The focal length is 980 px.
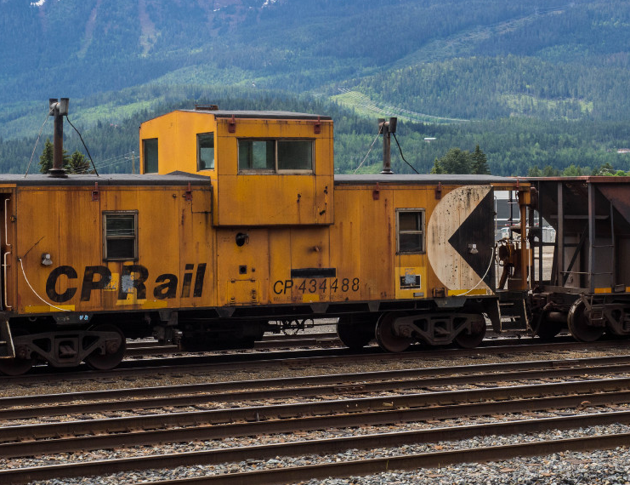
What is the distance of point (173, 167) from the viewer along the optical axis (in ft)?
64.1

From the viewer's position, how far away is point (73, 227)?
663 inches

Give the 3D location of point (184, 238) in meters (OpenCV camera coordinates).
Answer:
(-2.34, -0.07, 17.63)

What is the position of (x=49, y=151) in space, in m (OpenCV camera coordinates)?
(-18.82, -6.43, 69.63)

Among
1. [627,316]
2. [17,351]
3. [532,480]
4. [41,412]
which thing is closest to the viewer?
[532,480]

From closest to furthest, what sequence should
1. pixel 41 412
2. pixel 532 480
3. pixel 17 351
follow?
pixel 532 480 → pixel 41 412 → pixel 17 351

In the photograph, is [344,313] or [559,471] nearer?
[559,471]

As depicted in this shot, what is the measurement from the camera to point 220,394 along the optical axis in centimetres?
1453

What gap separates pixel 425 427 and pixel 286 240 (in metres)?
6.40

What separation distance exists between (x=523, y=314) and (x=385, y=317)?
9.61 ft

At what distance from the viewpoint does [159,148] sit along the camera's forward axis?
66.6 feet

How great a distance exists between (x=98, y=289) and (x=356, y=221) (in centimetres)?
506

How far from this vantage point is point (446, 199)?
63.9 ft

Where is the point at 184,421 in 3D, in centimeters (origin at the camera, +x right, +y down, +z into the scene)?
(-173, 237, 1305)

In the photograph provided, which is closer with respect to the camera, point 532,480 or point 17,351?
point 532,480

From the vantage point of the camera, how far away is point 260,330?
18.5 meters

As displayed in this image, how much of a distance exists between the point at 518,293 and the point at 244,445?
31.9 ft

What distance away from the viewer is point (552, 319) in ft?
70.5

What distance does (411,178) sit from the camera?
19410mm

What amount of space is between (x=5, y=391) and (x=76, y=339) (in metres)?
1.94

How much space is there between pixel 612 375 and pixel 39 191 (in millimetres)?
10238

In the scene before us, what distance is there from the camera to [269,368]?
1786 cm
